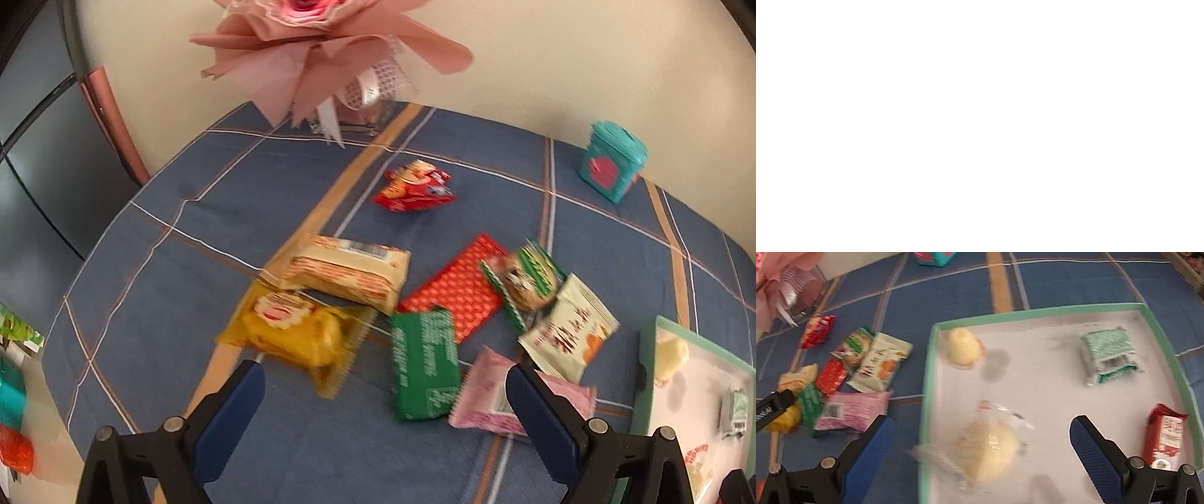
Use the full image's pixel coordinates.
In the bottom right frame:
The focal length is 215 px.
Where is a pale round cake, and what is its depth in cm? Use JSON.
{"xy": [963, 347], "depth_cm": 24.3}
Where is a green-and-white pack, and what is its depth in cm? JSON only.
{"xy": [1109, 354], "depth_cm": 20.6}
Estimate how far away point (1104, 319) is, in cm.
26.1
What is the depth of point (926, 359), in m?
0.280
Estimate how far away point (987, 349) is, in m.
0.270
